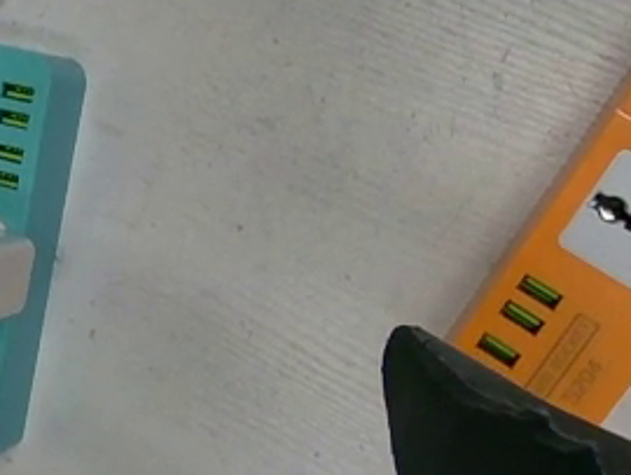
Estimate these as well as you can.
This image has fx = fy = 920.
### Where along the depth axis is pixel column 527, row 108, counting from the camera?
About 317 millimeters.

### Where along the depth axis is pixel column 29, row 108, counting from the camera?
About 311 millimeters.

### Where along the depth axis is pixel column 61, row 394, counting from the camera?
About 352 millimeters.

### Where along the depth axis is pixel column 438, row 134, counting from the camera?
About 322 millimeters.

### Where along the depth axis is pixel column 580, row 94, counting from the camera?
About 315 millimeters.

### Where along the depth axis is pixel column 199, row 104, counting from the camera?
About 333 millimeters.

